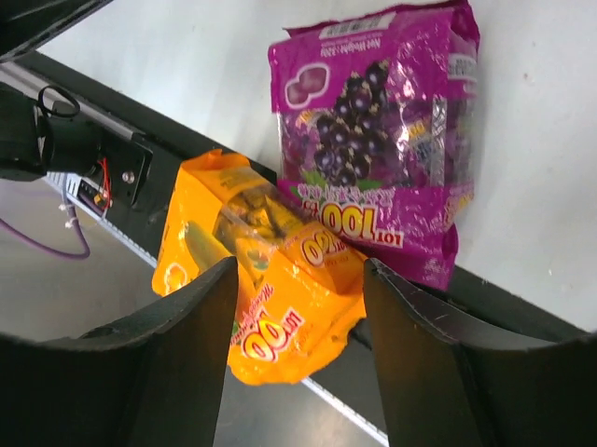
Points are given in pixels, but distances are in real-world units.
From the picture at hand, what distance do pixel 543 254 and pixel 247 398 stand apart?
0.981 feet

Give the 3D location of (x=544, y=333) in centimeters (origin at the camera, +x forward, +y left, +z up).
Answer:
(24.8, -16.8, -7.7)

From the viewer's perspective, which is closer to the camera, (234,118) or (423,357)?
(423,357)

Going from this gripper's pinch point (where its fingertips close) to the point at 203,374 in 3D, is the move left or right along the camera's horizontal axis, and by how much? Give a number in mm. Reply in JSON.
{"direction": "left", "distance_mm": 26}

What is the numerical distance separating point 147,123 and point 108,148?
2.54 inches

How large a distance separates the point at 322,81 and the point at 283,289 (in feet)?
0.457

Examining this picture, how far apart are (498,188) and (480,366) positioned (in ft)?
0.771

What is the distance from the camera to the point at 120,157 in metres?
0.434

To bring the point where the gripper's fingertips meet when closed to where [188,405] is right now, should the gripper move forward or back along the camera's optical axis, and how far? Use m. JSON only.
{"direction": "back", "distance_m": 0.063}

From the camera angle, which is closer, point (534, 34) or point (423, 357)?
point (423, 357)

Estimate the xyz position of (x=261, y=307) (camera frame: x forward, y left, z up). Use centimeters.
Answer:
(25.7, 2.9, -6.0)

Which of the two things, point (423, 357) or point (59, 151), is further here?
point (59, 151)

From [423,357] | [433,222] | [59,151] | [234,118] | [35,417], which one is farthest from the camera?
[59,151]

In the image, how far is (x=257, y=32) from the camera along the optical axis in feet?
1.119

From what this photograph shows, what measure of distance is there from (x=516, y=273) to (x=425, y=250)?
0.266 ft

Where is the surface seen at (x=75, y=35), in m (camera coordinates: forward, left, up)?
(0.482, 0.304, 0.250)

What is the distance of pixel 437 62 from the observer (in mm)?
200

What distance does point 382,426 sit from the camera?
0.975 feet

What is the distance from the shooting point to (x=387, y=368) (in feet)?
0.357

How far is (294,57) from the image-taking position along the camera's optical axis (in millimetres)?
248

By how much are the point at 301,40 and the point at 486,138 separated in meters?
0.146

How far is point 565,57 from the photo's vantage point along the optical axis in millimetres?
231

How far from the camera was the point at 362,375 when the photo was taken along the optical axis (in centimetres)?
30.2

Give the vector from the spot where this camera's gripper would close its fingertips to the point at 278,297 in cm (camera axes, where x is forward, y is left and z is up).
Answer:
(9.6, 1.5, -3.4)

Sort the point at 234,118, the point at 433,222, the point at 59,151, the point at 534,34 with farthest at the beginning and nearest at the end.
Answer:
the point at 59,151
the point at 234,118
the point at 534,34
the point at 433,222

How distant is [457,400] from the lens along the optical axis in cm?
6.0

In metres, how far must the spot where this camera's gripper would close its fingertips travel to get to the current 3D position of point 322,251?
0.090
